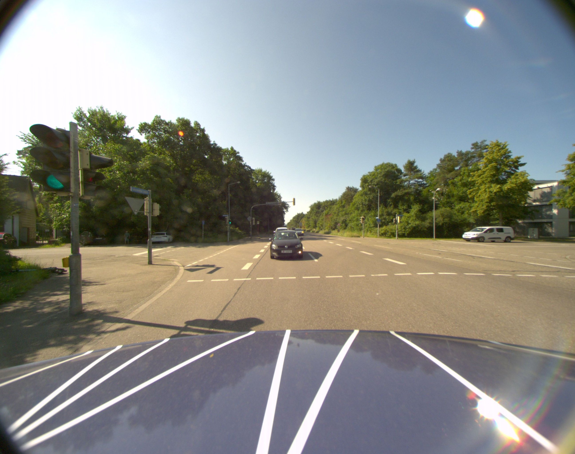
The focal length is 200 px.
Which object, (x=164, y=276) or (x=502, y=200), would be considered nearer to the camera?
(x=164, y=276)

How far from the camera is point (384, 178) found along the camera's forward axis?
41329 millimetres

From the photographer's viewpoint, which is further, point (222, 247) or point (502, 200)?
point (502, 200)

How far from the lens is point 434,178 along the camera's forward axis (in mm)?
47251

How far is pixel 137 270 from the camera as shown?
8811mm

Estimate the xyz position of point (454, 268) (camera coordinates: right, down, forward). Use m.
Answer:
(6.54, 1.53, 7.97)

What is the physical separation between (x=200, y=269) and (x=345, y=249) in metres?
9.80

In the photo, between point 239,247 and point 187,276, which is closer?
point 187,276

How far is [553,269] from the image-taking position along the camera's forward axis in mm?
8247

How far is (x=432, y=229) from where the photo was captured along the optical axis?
32916 millimetres

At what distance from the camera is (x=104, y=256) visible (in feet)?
43.0

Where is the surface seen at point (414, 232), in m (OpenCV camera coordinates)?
(20.48, 0.47, 32.93)

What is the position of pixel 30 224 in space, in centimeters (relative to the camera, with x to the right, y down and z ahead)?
(-3153, -58, 2463)

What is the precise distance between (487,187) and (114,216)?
45.8 meters

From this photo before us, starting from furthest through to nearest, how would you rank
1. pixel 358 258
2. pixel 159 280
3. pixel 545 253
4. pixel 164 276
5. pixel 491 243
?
pixel 491 243 > pixel 545 253 > pixel 358 258 > pixel 164 276 > pixel 159 280

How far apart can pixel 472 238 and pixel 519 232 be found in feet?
102

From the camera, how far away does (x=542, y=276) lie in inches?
265

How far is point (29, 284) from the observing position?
6182 mm

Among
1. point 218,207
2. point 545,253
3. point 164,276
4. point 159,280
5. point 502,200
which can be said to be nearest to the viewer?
point 159,280

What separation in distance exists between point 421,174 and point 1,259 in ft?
159

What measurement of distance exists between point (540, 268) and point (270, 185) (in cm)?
5116

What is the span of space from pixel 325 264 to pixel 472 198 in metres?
39.4

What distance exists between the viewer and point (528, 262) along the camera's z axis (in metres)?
10.2
